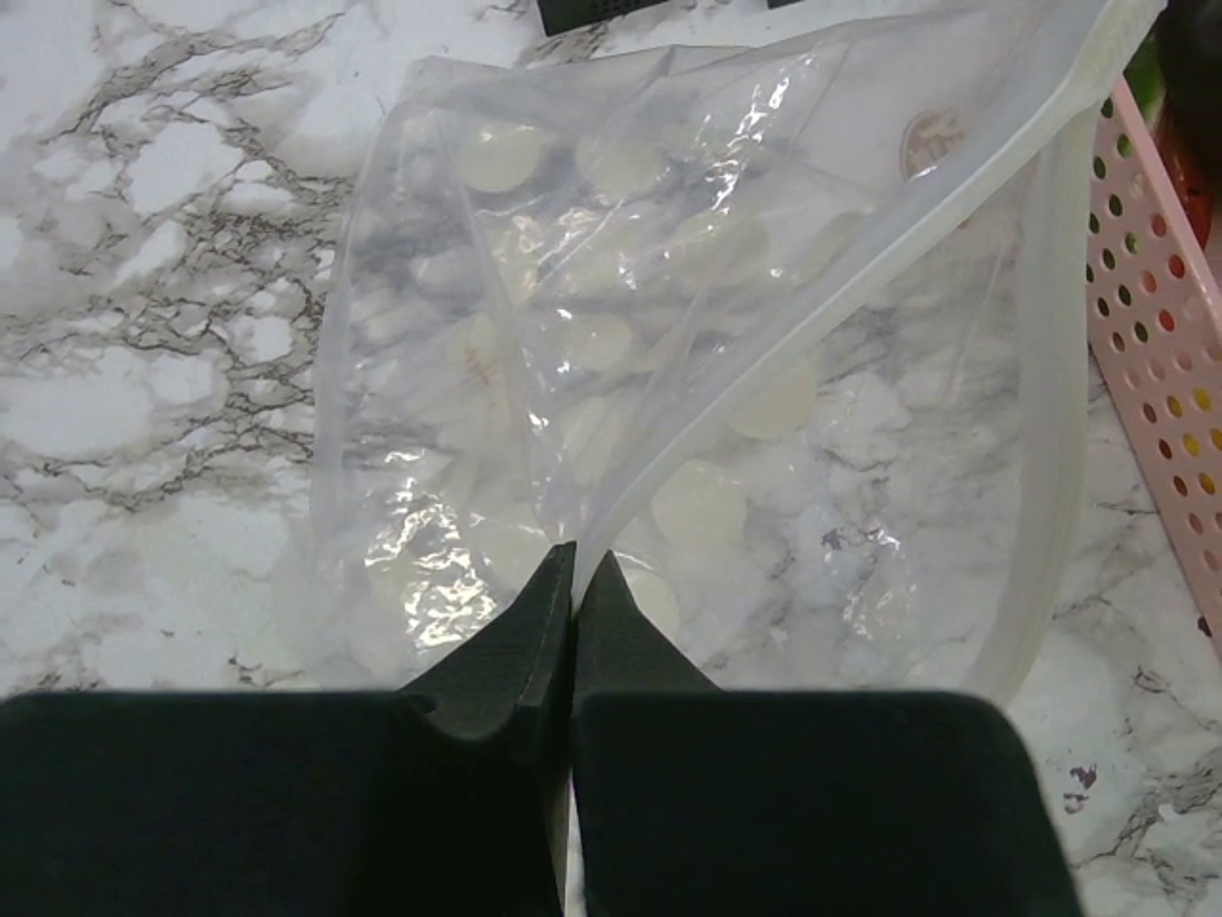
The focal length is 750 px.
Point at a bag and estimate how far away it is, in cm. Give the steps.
Location: (728, 316)
Endpoints: (324, 331), (1085, 350)
Size in pixels = sqrt((1085 - 324)^2 + (350 - 331)^2) = 761 px
Real size: about 32.7 cm
Depth = focal length * real size / size in pixels = 750 * 32.7 / 761 = 32.2 cm
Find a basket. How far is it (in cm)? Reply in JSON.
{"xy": [1152, 287], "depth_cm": 26.0}
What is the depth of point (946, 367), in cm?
31.7
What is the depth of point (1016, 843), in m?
0.029
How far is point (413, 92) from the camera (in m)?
0.347
